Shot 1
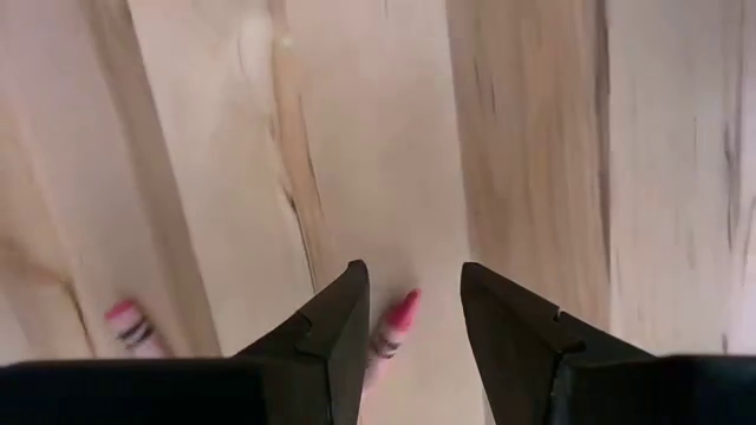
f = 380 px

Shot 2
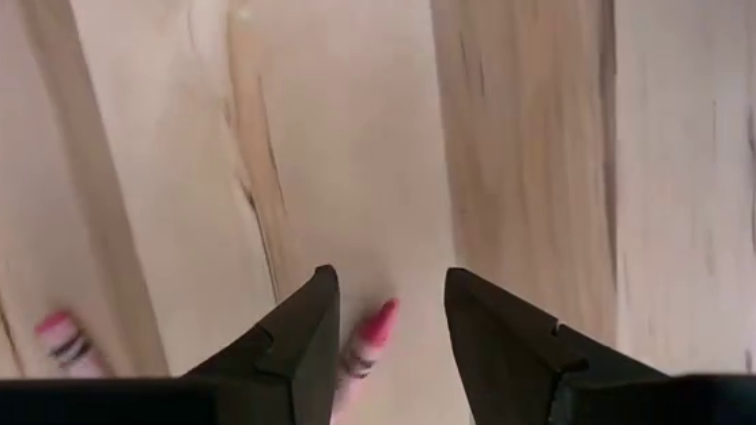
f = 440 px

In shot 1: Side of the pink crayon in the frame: left.
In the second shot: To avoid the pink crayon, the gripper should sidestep right.
